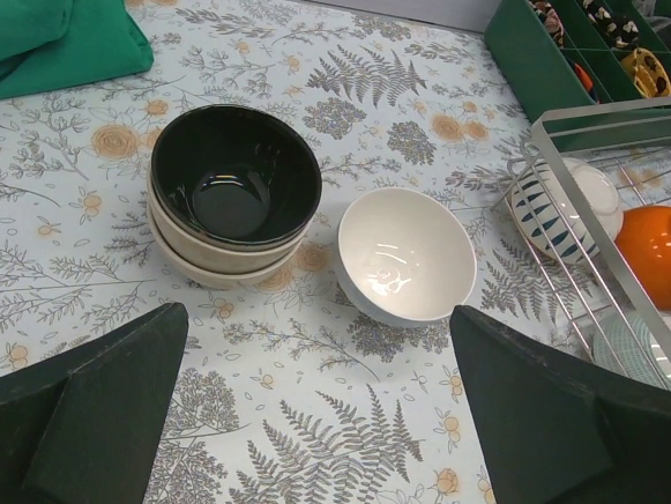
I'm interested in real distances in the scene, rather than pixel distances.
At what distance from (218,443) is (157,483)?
46 mm

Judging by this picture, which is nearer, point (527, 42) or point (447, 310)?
point (447, 310)

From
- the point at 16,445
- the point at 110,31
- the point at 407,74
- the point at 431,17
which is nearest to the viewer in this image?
the point at 16,445

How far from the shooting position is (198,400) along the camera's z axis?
0.322 m

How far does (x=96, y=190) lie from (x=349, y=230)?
0.214 metres

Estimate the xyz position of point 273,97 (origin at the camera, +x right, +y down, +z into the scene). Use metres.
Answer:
(-0.066, -0.162, 0.478)

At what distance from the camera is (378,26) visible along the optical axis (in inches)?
23.13

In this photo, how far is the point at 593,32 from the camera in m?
0.606

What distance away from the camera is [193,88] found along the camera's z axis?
0.453m

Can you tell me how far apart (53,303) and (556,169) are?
41.1 centimetres

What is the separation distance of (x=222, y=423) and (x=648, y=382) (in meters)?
0.345

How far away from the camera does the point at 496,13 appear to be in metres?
0.613

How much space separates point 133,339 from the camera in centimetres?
10.8

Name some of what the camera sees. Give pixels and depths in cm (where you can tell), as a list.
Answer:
- dark bowl [236, 178]: 34.1 cm
- white bowl [407, 254]: 39.9 cm
- dish rack [620, 109]

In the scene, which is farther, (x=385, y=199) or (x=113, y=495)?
(x=385, y=199)

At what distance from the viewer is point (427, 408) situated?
37.1 centimetres

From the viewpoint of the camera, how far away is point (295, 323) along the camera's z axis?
37.1cm

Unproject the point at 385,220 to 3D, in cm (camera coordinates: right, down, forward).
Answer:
(4.2, -2.7, 39.1)
